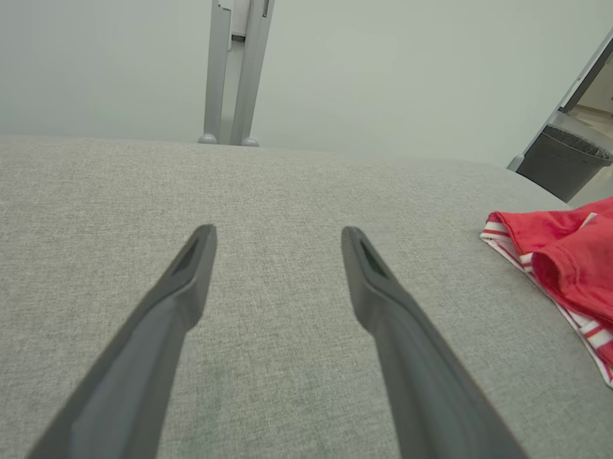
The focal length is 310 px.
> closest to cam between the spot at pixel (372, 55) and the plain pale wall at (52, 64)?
the plain pale wall at (52, 64)
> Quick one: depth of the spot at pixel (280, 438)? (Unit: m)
0.138 meters
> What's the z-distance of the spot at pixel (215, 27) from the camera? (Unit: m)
0.494 meters
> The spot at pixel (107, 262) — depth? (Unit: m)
0.173 meters
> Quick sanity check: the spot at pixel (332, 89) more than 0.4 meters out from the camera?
yes
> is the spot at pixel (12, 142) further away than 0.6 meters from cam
no
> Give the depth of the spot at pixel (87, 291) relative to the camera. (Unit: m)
0.157 meters
